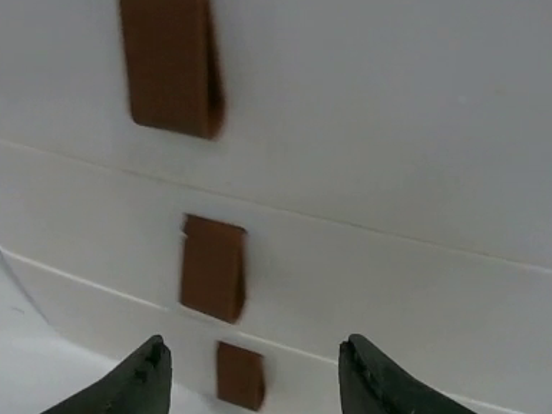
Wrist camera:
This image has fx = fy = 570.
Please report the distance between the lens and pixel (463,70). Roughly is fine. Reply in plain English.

The distance from the camera to pixel (463,70) is 11 centimetres.

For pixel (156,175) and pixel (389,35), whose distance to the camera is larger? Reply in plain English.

Between pixel (156,175) and pixel (389,35), the object deeper in the scene is pixel (156,175).

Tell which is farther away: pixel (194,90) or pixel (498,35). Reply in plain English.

For pixel (194,90) versus pixel (498,35), the deeper object is pixel (194,90).

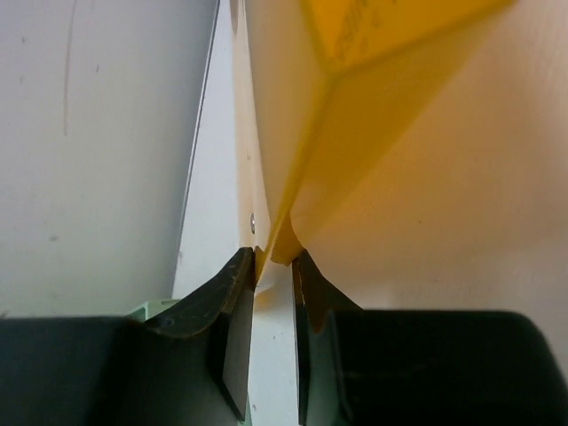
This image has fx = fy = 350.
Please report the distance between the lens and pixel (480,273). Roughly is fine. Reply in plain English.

The distance from the camera to pixel (480,273) is 17 centimetres.

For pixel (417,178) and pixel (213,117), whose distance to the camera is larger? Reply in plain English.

Between pixel (417,178) and pixel (213,117), the object deeper in the scene is pixel (213,117).

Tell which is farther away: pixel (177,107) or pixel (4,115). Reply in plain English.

For pixel (177,107) versus pixel (4,115), the deeper object is pixel (177,107).

